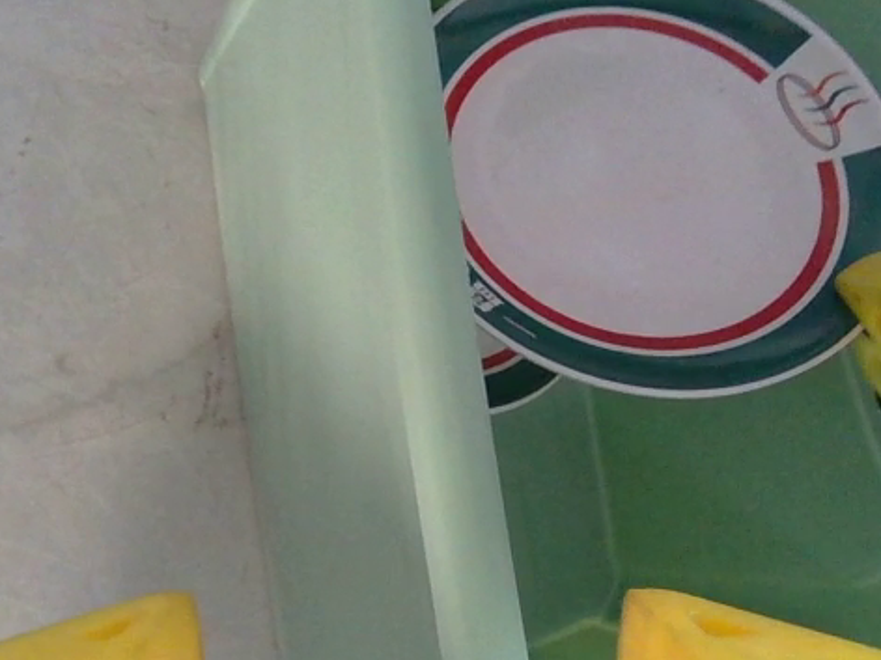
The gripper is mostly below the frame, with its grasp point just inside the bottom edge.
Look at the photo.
The distance separating the bin at (458, 554) from the fingertips is 48 mm.
To bring the fingertips to the plate at (678, 155), the gripper must move 102 mm to the right, 19 mm up and 207 mm forward.
